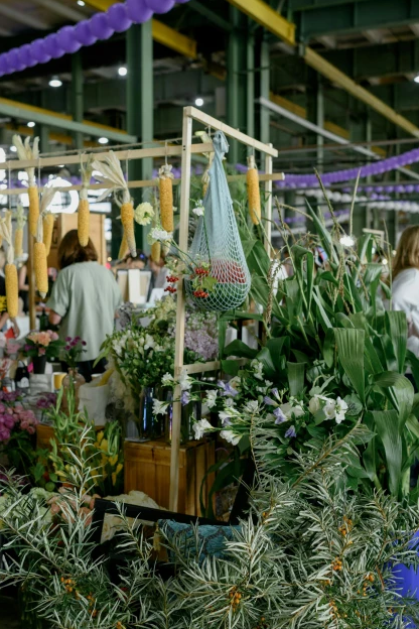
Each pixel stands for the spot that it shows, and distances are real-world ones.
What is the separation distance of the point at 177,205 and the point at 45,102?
28.4 ft

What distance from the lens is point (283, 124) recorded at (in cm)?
1455

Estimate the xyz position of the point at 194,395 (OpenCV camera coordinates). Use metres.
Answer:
(-0.05, 0.26, 2.39)

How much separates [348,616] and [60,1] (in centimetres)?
865

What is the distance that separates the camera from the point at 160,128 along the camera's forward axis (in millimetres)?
14377

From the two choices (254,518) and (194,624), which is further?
(254,518)

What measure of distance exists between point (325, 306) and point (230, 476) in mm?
679

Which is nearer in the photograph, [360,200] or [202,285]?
[202,285]

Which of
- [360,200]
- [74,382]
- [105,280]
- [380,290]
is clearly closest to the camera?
[74,382]

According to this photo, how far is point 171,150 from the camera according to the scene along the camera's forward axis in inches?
107

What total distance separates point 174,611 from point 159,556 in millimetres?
512

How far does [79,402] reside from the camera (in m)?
2.89

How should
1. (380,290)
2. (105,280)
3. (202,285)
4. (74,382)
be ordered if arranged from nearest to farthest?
(202,285) → (74,382) → (105,280) → (380,290)

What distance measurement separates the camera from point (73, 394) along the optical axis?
106 inches

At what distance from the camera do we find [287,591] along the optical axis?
146 centimetres

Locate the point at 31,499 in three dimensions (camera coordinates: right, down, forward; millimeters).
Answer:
(-410, 426, 1695)

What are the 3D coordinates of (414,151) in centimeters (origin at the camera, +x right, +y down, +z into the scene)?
(256, -204, 937)

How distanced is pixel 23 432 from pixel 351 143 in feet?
29.6

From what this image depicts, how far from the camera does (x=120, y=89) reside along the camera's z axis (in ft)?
39.7

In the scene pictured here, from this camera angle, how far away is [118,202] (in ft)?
9.28

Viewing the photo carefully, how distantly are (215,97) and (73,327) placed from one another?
8.66 m

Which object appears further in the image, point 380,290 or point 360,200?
point 360,200

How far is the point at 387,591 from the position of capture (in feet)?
5.25
